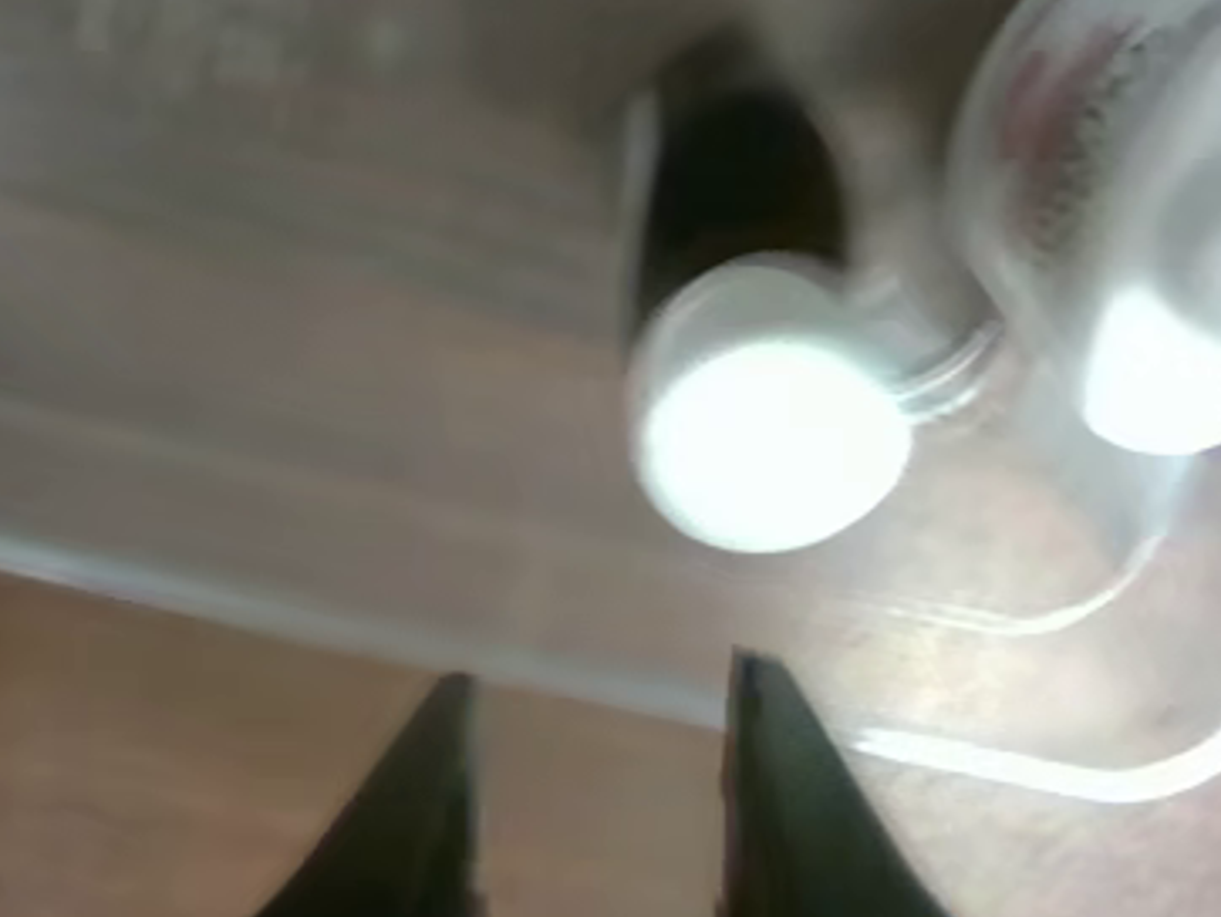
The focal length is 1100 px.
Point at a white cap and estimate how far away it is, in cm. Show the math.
Position in the image: (770, 429)
Opposite edges: (678, 297), (836, 532)
Apparent size = sqrt((836 - 678)**2 + (532 - 297)**2) = 283 px
True size ~ 3.3 cm
Depth = focal length * true size / apparent size = 1100 * 3.3 / 283 = 12.8 cm
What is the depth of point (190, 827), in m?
0.312
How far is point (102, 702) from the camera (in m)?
0.295
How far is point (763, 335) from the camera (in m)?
0.121
